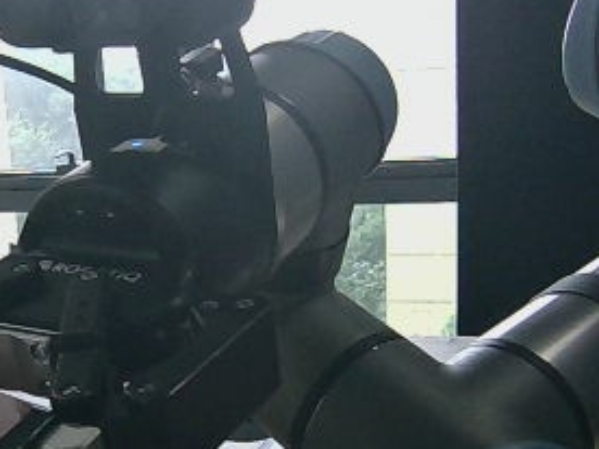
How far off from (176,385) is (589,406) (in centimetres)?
23.1

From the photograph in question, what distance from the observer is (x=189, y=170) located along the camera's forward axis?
32.6cm

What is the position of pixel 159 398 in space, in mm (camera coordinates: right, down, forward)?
(-34, 42, 243)

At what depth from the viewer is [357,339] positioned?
432mm

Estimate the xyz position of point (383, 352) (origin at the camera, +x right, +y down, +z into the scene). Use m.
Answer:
(0.035, 0.054, 0.430)

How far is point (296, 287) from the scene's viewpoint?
1.453ft

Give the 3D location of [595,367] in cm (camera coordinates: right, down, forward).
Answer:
(12.1, 6.0, 43.2)

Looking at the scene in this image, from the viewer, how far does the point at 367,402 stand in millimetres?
415

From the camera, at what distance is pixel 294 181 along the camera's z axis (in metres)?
0.384

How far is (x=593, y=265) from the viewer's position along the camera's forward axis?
1.582 ft

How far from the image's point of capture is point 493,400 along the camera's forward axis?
0.411 meters

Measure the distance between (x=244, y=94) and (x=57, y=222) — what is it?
72 mm

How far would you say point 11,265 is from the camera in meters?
0.316

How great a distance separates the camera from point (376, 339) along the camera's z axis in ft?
1.427

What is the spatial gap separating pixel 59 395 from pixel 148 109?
0.125 meters
